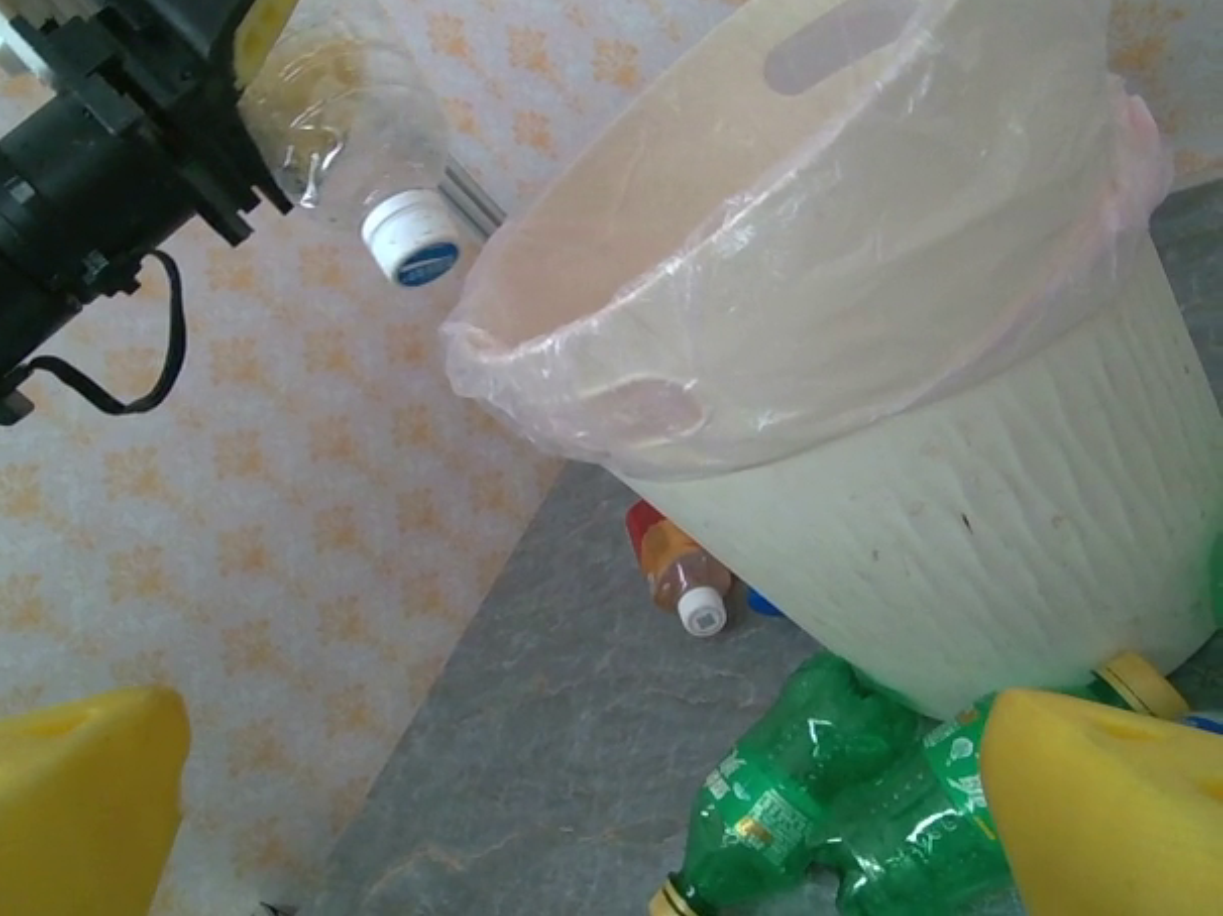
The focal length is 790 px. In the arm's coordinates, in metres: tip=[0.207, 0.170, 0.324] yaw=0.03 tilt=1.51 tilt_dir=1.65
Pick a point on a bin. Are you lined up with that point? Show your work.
Bin: pixel (981, 477)
Spot straight below the gripper: below the image
Gap right in the image: about 0.052 m
Gap up in the image: about 0.161 m
Image right, in the arm's axes = (cos(yaw), sin(yaw)) = (cos(0.03), sin(0.03)) = (1.000, 0.030)
Image up, in the arm's axes = (-sin(yaw), cos(yaw)) = (-0.030, 1.000)
Move = gap right * image right + gap up * image up = 0.052 * (1.000, 0.030) + 0.161 * (-0.030, 1.000) = (0.047, 0.163) m
Target = tip + move = (0.207, 0.170) + (0.047, 0.163) = (0.254, 0.333) m
Distance to move = sqrt(0.047^2 + 0.163^2) = 0.170 m
Lined up (within 0.02 m)? 0.170 >= 0.02, so no
